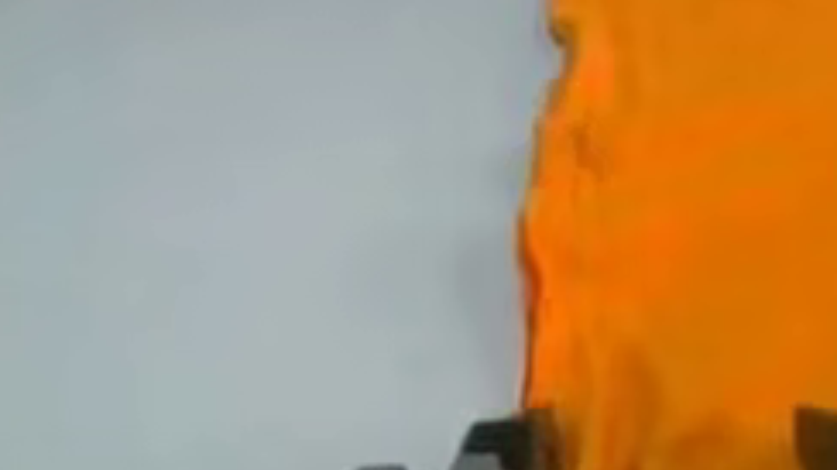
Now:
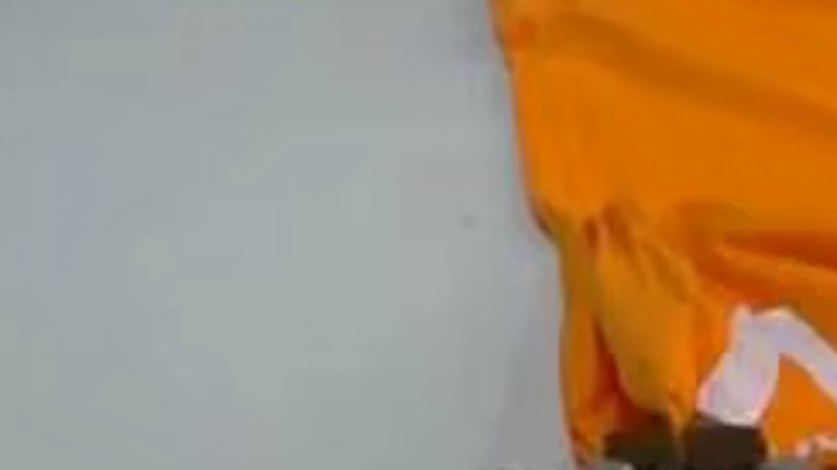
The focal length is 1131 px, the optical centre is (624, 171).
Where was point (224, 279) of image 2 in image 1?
[274, 442]
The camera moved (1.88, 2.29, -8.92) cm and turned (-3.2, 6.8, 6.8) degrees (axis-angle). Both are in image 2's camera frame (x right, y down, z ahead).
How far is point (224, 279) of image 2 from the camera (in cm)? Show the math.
Match in image 1: (274, 442)
Lens distortion: small
Without the rotation = (274, 442) rotated by (3.2, -6.8, -6.8) degrees = (159, 435)
Disparity in y = 435 - 279 = 156 px
Pixels from centre = 435 - 171 = 264 px
Depth = (focal length × move down - pixels from centre × move ahead) / disparity = (1131 × 2.29 - 264 × (-8.92)) / 156 = (2589.99 - (-2354.88)) / 156 = 4944.87 / 156 = 31.7 cm
